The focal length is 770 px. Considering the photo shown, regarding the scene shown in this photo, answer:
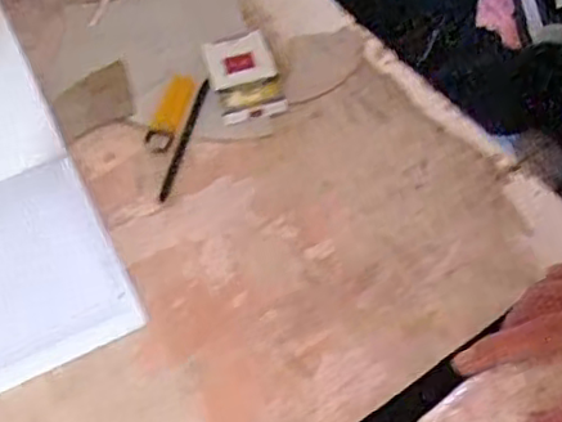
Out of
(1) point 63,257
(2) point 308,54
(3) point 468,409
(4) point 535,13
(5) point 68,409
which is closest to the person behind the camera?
(3) point 468,409

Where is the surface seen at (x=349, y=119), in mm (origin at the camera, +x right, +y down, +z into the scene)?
(61, -83, 696)

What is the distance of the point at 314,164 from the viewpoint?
0.671m

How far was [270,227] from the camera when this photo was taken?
635 mm

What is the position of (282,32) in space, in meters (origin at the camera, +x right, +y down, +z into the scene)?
(0.001, -0.174, 0.759)

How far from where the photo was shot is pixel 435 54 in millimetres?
1840

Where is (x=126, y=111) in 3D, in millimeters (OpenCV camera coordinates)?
(-140, -91, 701)

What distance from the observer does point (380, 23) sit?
1861mm

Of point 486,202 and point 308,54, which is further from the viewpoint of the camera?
point 308,54

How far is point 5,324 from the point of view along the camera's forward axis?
578mm

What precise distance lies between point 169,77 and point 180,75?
1.1cm

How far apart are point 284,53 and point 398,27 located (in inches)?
47.30

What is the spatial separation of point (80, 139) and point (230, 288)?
205 mm

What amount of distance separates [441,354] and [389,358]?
0.038m

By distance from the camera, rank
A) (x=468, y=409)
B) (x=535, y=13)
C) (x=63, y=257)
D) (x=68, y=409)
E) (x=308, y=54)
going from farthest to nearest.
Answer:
(x=535, y=13) → (x=308, y=54) → (x=63, y=257) → (x=68, y=409) → (x=468, y=409)

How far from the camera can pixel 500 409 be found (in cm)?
44.3

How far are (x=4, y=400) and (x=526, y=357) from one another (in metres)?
0.361

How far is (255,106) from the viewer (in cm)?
69.3

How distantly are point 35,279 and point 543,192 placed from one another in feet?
1.362

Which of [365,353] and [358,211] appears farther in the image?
[358,211]

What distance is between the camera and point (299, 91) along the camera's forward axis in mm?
707

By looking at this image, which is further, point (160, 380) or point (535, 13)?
point (535, 13)

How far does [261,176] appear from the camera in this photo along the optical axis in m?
0.666
